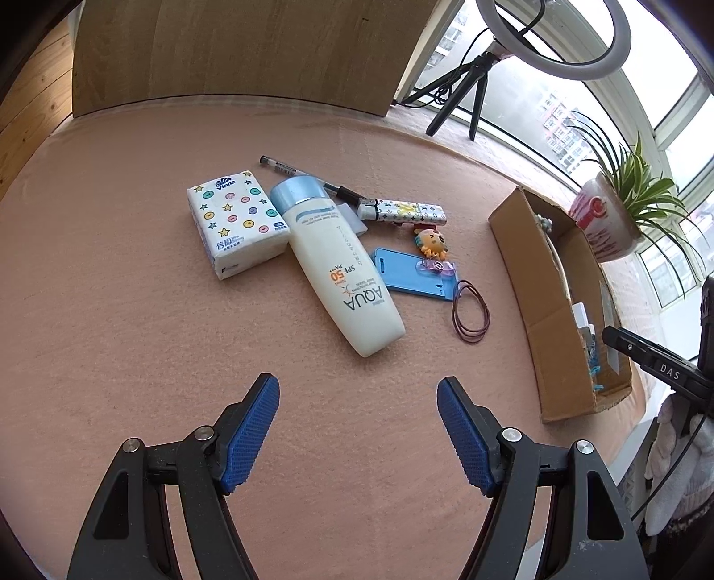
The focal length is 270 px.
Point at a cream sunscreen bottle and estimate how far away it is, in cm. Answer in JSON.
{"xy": [339, 267], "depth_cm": 17.2}
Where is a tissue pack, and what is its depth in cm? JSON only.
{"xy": [235, 226], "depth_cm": 15.6}
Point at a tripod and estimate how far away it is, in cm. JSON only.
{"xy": [456, 95], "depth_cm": 32.8}
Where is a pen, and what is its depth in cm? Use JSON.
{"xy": [285, 167], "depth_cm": 22.2}
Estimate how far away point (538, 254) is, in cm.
22.8
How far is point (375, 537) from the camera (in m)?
0.126
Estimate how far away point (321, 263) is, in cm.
17.2
